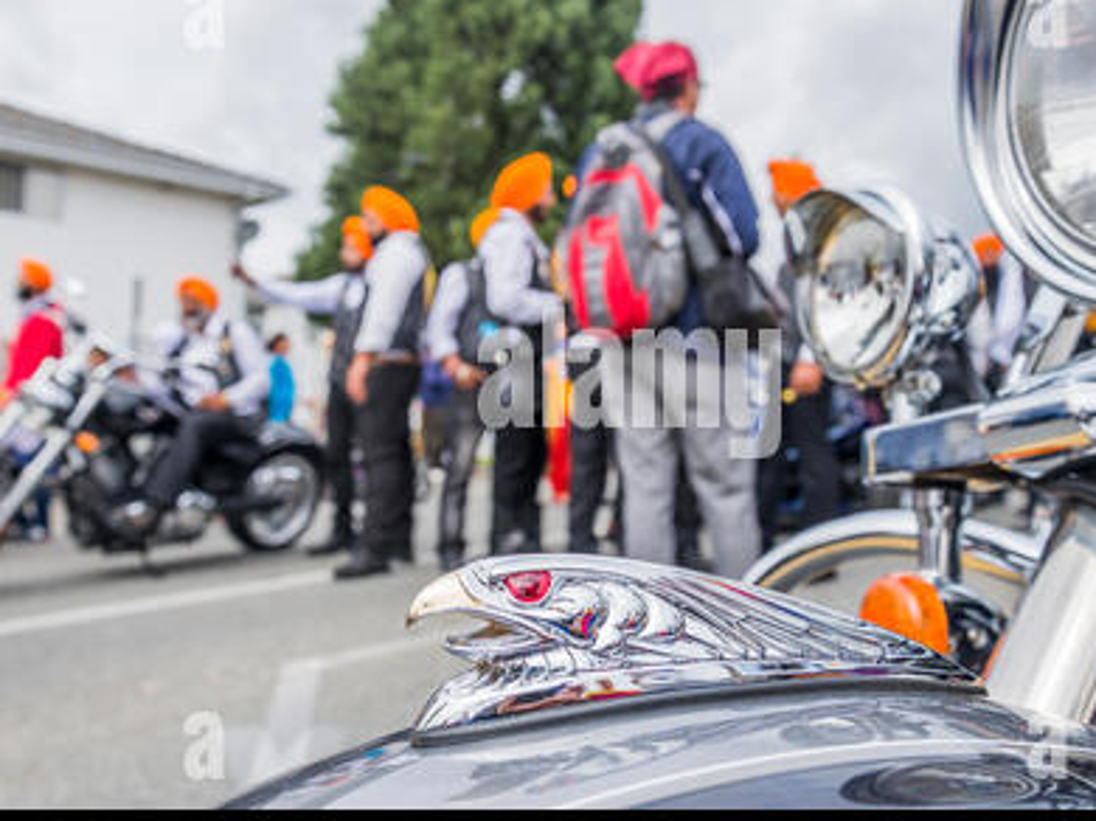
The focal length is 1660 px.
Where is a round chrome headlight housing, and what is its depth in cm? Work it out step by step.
Location: (875, 282)
Opposite edges: (822, 192), (914, 355)
Size in pixels = √((914 - 822)² + (355 - 192)²) = 187 px
Actual size ≈ 11.0 cm
Depth = focal length · actual size / size in pixels = 1660 · 11.0 / 187 = 97.6 cm
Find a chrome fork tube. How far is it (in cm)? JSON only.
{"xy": [1091, 625], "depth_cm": 82.0}
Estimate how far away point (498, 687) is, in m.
0.675
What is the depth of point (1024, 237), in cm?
86.7
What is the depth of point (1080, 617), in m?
0.824
